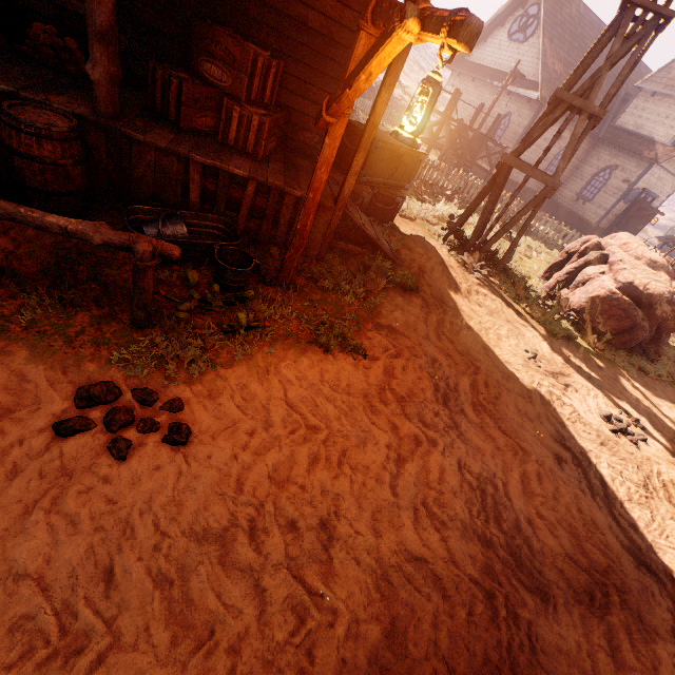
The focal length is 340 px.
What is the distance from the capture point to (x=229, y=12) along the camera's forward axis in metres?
4.86

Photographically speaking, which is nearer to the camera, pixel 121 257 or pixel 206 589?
pixel 206 589

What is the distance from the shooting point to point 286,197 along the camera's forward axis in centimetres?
486

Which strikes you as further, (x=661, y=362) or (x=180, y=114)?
(x=661, y=362)

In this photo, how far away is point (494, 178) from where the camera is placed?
807cm

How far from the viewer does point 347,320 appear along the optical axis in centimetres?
465

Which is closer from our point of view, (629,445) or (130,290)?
(130,290)

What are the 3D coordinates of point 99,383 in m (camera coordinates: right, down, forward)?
(-1.87, 0.36, 2.66)

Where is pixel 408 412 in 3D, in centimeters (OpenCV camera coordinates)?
(82, 87, 390)

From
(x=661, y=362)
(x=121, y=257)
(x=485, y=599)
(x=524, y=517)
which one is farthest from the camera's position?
(x=661, y=362)

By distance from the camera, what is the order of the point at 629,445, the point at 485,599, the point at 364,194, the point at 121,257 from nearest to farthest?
1. the point at 485,599
2. the point at 121,257
3. the point at 629,445
4. the point at 364,194

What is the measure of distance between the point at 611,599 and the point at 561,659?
0.99 meters

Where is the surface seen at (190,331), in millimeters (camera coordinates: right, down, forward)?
(-1522, -60, 3490)

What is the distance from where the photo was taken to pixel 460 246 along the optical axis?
9.45 metres

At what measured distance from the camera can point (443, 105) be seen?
26.3m

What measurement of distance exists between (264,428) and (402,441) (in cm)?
146

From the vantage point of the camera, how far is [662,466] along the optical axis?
17.0ft

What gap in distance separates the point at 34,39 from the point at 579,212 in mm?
27556

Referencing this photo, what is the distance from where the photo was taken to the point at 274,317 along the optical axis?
4.15 meters

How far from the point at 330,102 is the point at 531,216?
264 inches

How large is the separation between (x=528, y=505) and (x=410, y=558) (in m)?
1.70

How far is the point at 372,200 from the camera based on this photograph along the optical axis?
25.5 ft

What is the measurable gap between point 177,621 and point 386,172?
7.86 metres
